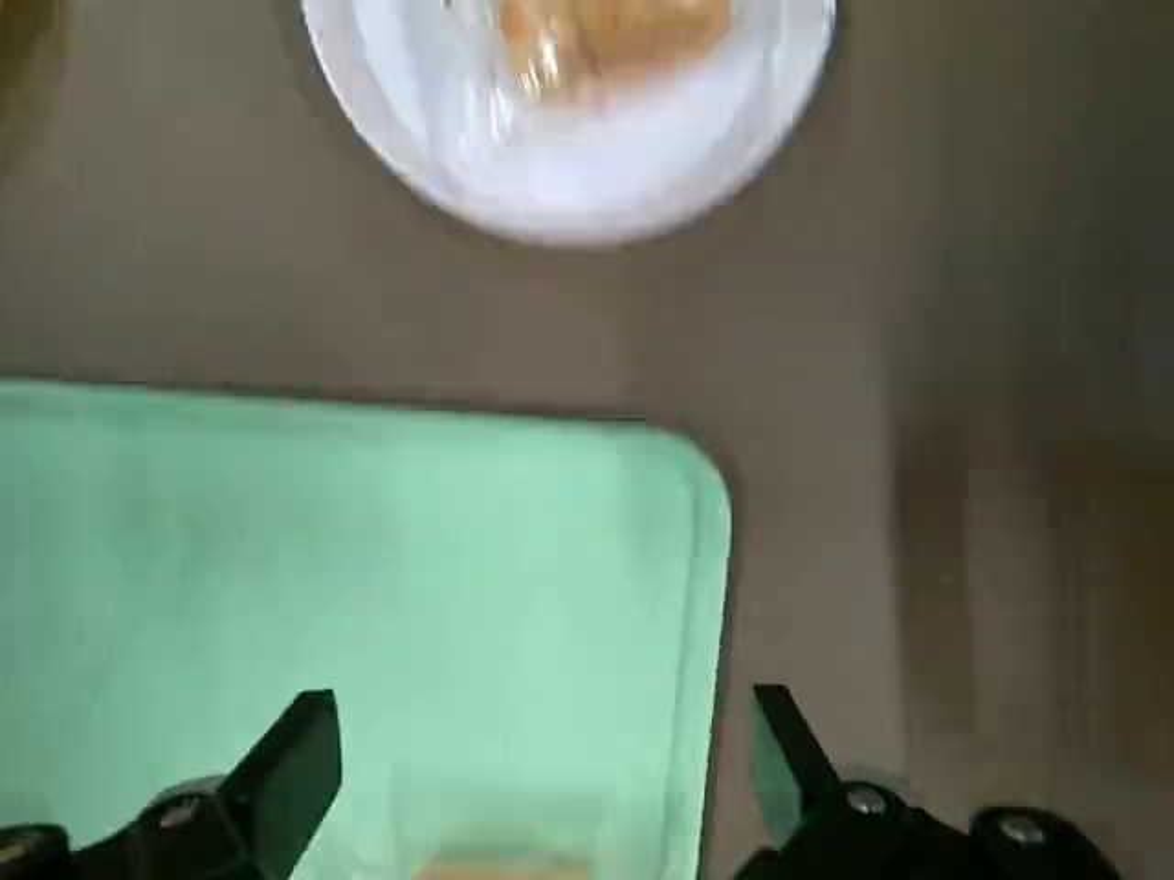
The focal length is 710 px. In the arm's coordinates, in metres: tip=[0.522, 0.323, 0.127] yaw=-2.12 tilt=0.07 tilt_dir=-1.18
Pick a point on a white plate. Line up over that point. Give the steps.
White plate: pixel (613, 187)
Going straight down, the gripper lands at: (555, 567)
Offset right in the image ≈ 0.024 m
Offset up in the image ≈ 0.143 m
Image right, in the arm's axes = (cos(yaw), sin(yaw)) = (cos(-2.12), sin(-2.12)) = (-0.522, -0.853)
Image up, in the arm's axes = (-sin(yaw), cos(yaw)) = (0.853, -0.522)
Move = offset right * image right + offset up * image up = 0.024 * (-0.522, -0.853) + 0.143 * (0.853, -0.522) = (0.109, -0.095) m
Target = tip + move = (0.522, 0.323) + (0.109, -0.095) = (0.631, 0.228) m
Length of the move = sqrt(0.109^2 + (-0.095)^2) = 0.145 m
Lined up before moving (within 0.02 m)? 0.145 >= 0.02, so no
